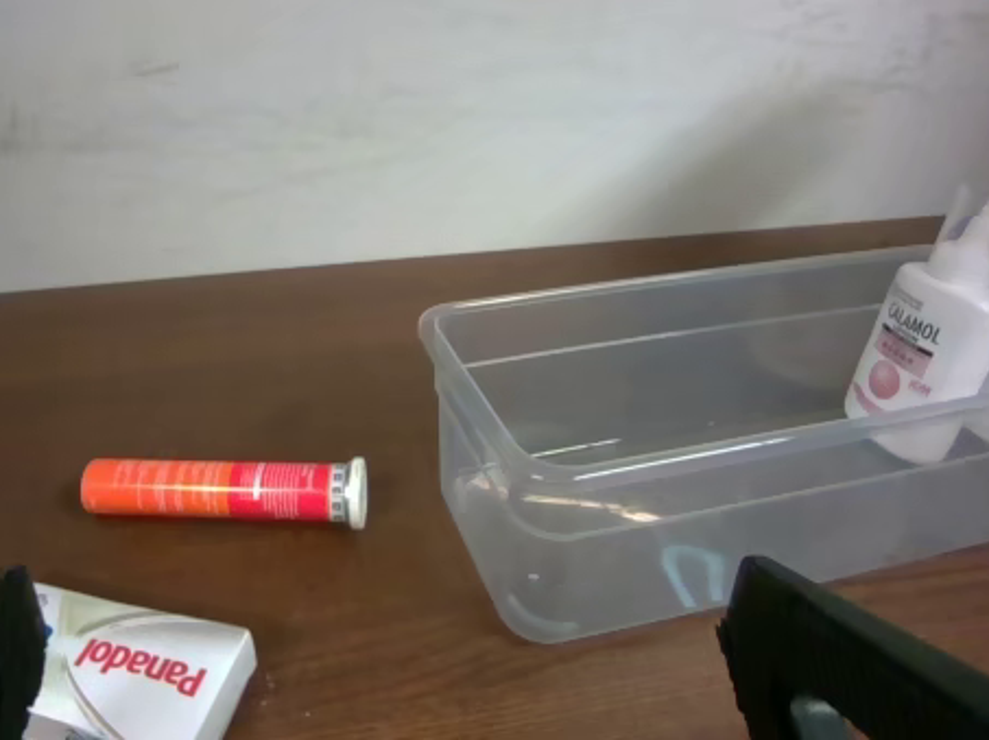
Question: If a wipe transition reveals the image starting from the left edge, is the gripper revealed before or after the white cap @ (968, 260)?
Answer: Before

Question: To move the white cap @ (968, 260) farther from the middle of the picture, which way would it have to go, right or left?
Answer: Right

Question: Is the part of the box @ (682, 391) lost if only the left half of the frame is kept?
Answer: Yes

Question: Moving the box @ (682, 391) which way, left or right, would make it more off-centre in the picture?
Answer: Right

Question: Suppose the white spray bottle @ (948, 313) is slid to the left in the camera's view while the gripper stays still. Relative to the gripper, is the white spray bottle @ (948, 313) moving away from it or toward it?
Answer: Toward it

